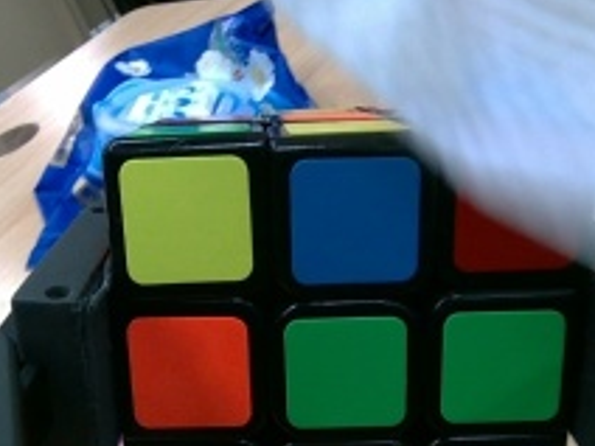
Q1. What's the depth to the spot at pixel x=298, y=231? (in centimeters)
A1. 7.6 cm, roughly.

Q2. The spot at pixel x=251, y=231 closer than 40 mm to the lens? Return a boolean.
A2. False

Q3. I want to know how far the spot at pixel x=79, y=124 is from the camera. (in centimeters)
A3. Its depth is about 33.3 cm.

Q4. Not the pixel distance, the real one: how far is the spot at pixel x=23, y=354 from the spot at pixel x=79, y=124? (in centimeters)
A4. Around 28.4 cm, point to point.

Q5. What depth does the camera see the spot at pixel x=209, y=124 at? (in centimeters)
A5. Maybe 8.0 cm.

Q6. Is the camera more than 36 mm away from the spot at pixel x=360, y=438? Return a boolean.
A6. True

